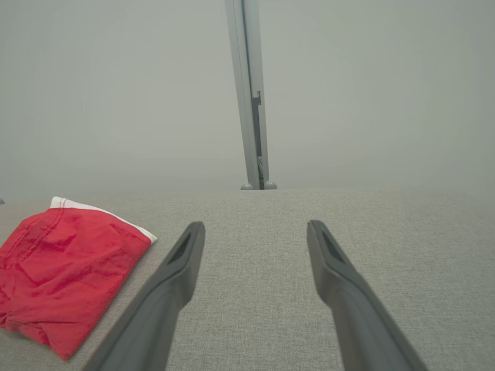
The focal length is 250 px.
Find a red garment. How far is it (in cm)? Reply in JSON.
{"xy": [45, 289], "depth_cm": 25.2}
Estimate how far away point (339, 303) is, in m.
0.08
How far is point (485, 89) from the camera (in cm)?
59.8
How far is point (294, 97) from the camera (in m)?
0.67
